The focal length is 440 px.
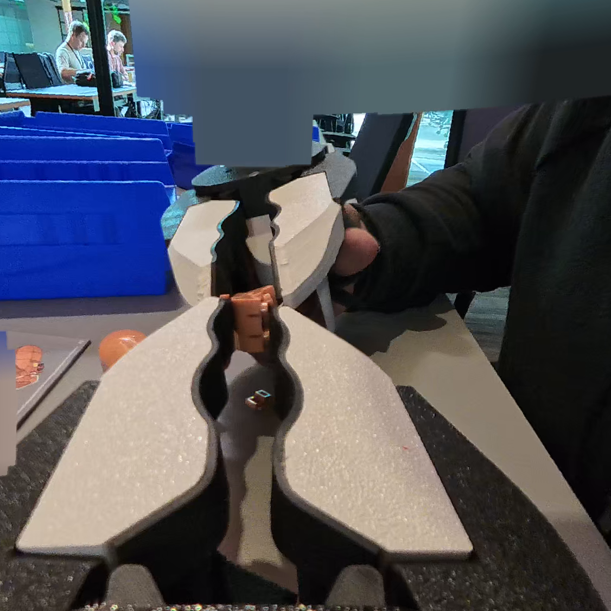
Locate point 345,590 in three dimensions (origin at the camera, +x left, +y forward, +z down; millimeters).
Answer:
(-5, 55, 37)

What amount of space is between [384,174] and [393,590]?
1029 mm

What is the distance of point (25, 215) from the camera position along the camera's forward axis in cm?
31.2

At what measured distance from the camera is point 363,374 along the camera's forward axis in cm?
9.8

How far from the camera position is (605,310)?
0.813ft

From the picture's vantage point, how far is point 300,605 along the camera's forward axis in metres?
0.162

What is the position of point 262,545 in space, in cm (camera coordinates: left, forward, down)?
(2.1, 18.5, 10.8)

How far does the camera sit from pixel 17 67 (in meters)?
3.949

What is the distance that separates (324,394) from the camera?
91 millimetres

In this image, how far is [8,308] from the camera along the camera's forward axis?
336 mm

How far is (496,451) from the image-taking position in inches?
10.21
